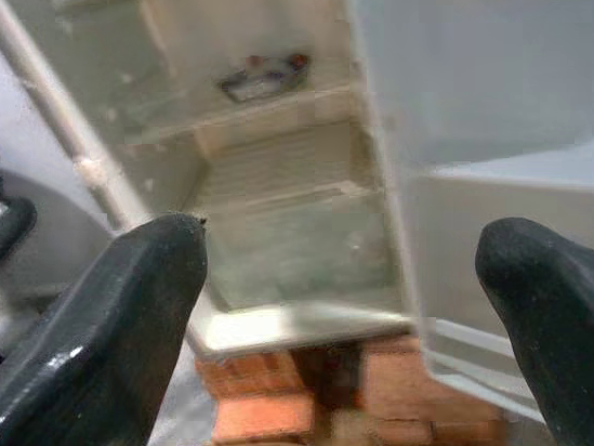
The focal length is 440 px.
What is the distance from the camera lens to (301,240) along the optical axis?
81.6 cm

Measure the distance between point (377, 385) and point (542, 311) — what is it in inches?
29.64

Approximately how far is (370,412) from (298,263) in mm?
297

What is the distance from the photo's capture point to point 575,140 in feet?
1.26

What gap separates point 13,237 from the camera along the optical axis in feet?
3.53

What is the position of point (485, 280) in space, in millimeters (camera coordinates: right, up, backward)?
(42, -13, -98)

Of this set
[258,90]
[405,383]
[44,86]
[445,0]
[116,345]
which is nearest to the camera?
[116,345]

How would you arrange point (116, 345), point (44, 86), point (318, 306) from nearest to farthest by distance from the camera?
1. point (116, 345)
2. point (44, 86)
3. point (318, 306)

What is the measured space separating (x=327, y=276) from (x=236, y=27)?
0.52m

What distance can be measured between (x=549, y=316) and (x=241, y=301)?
864 millimetres

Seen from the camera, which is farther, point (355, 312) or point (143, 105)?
point (355, 312)

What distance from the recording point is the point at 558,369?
73 mm

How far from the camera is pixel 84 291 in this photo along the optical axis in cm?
6.5

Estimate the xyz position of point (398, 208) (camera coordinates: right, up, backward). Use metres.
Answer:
(0.113, 0.016, -0.486)

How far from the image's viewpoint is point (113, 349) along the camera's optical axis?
0.204ft

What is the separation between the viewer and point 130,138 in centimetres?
71.8

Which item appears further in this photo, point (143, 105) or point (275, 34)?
point (275, 34)

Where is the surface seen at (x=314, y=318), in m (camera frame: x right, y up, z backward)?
(0.034, -0.187, -0.859)

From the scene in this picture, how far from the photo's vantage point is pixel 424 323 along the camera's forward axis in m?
0.58

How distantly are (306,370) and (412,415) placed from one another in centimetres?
27.4

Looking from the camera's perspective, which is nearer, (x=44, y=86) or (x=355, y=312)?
(x=44, y=86)

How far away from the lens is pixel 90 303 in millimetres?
63
